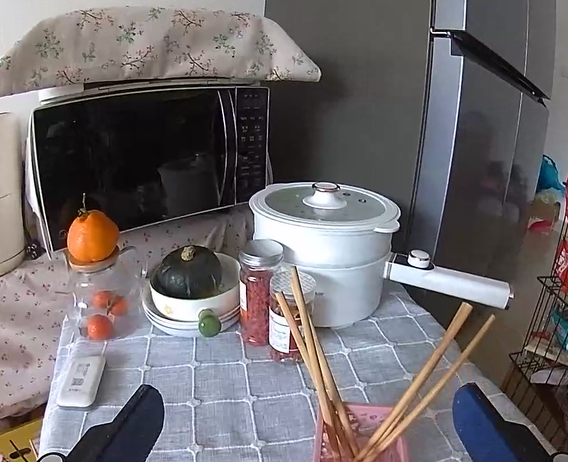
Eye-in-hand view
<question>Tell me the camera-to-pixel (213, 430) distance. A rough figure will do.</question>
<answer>36 cm</answer>
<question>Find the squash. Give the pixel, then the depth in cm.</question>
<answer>(189, 288), 51 cm</answer>
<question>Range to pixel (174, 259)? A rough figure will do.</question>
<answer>53 cm</answer>
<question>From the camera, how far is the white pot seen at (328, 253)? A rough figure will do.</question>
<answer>48 cm</answer>
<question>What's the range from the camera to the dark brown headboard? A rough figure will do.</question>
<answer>Not visible</answer>
